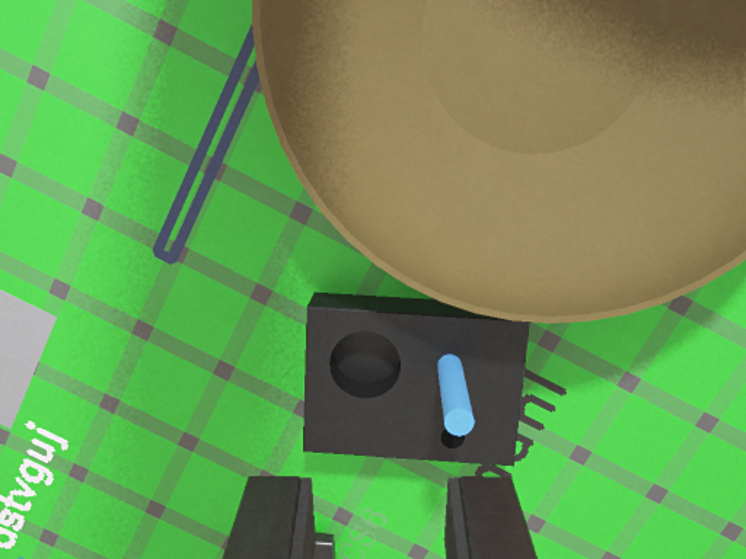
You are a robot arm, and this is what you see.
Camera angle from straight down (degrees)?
14

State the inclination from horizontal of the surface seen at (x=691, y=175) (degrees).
32

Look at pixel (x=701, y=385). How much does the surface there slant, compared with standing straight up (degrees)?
90

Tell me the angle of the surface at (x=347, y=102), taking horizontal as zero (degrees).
32

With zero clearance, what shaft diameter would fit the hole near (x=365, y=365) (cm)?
2.3

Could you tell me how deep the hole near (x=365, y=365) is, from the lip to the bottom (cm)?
1.3

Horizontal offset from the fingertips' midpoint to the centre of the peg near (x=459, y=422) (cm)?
2.2

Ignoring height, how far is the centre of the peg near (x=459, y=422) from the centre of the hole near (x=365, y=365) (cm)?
2.7

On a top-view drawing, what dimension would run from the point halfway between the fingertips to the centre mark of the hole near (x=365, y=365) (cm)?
1.4

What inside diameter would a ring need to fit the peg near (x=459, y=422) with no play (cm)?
0.8

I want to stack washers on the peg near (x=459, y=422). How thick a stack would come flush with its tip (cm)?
4.1

